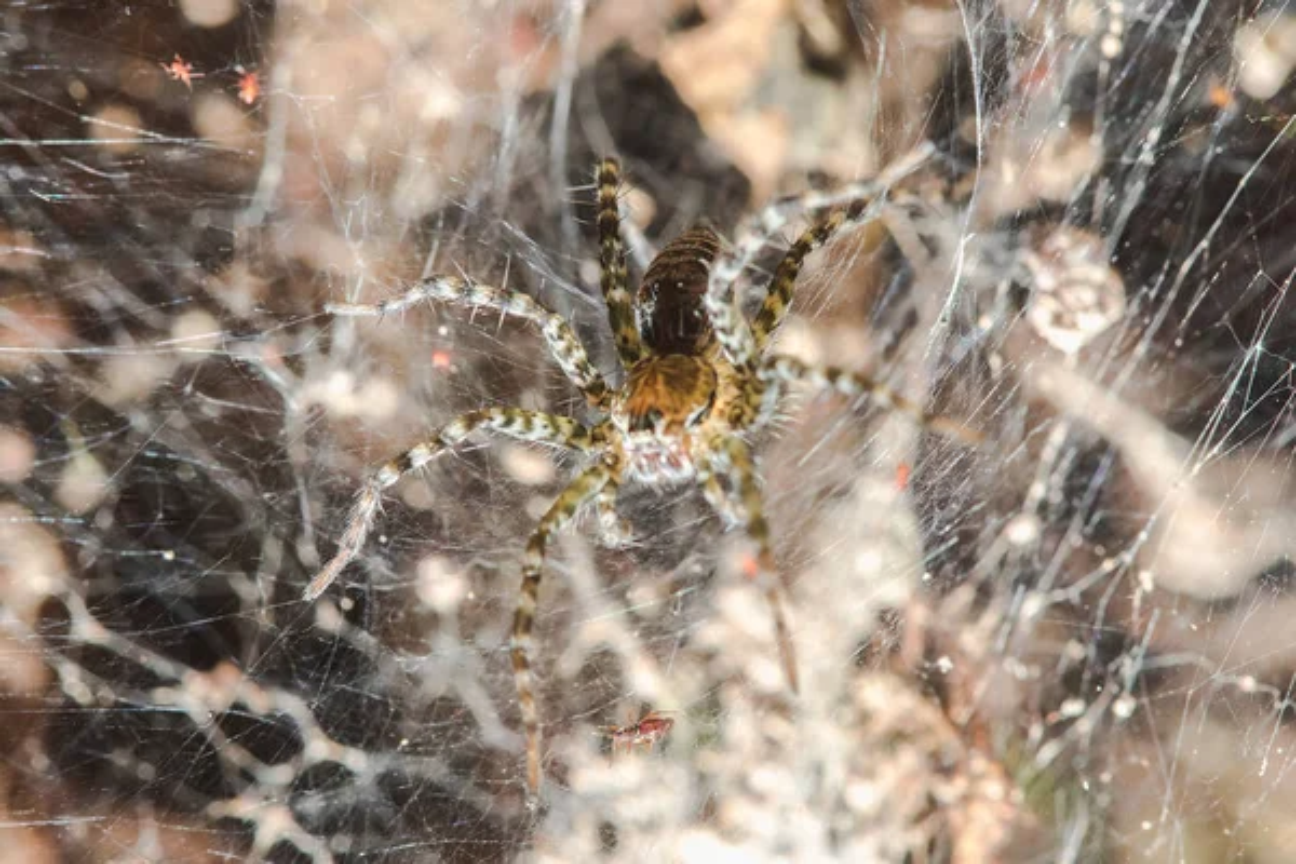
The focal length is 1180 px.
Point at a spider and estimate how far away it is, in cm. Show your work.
Location: (649, 411)
Edges: (312, 599), (901, 171)
Size in the image = sqrt((901 - 312)^2 + (599 - 171)^2) = 728 px
True size ≈ 4.0 cm
Distance = focal length * true size / size in the image = 1180 * 4.0 / 728 = 6.5 cm
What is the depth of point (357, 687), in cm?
6.9
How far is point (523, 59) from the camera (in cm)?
7.7
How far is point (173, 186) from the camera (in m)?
0.068
